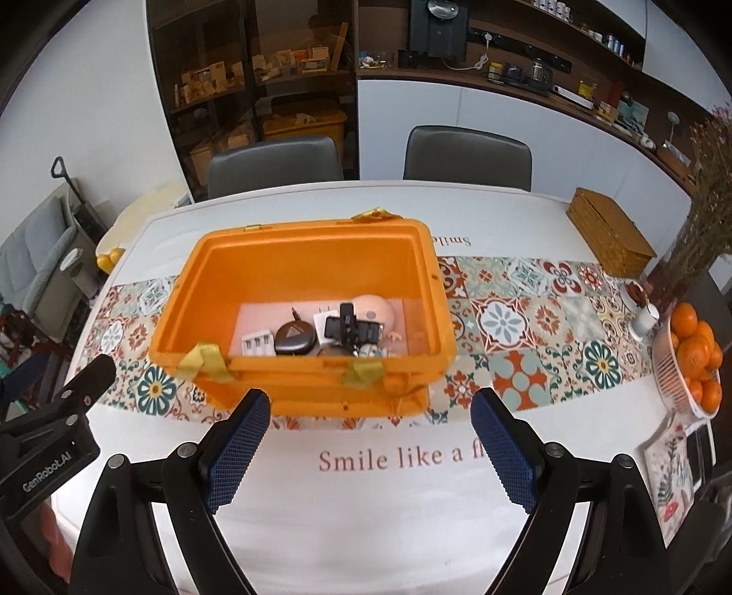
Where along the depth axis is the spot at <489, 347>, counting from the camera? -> Roughly 388 mm.
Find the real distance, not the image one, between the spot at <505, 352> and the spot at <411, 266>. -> Roughly 194 mm.
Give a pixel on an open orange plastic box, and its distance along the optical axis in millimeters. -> <302, 293>, 405 mm
